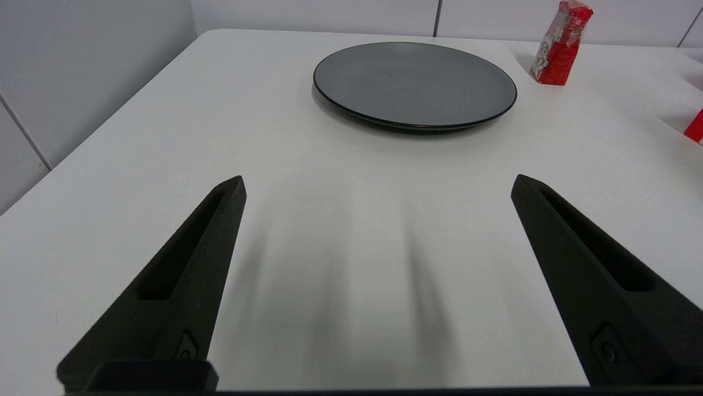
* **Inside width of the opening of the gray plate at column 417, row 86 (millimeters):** 209
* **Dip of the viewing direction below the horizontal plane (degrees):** 41
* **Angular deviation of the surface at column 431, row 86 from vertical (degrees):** 88
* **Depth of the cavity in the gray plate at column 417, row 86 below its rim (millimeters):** 12
